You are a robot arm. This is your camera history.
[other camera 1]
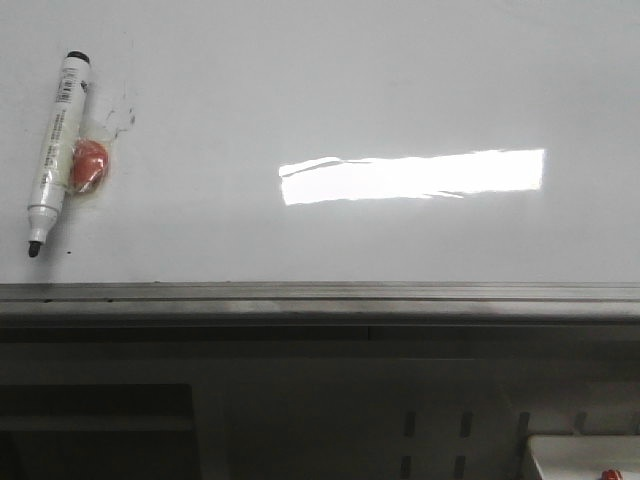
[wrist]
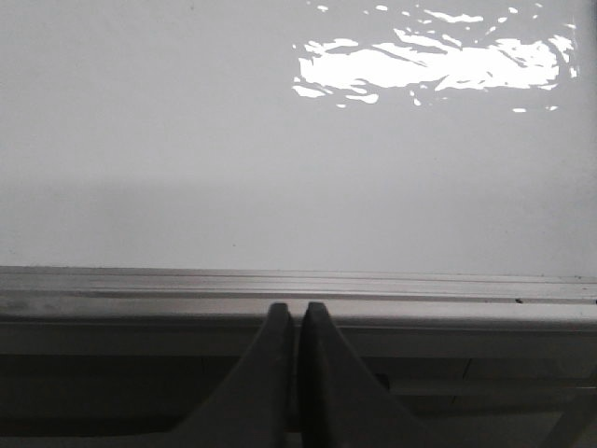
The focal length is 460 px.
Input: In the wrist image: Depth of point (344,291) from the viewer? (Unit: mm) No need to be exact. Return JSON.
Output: {"result_mm": 184}
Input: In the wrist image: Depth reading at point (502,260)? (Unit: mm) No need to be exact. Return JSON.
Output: {"result_mm": 188}
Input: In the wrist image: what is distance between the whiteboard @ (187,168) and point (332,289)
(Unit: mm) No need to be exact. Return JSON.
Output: {"result_mm": 76}
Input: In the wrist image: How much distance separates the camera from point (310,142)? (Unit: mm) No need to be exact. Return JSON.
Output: {"result_mm": 192}
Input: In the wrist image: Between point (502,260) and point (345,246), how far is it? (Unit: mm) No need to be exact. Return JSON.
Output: {"result_mm": 64}
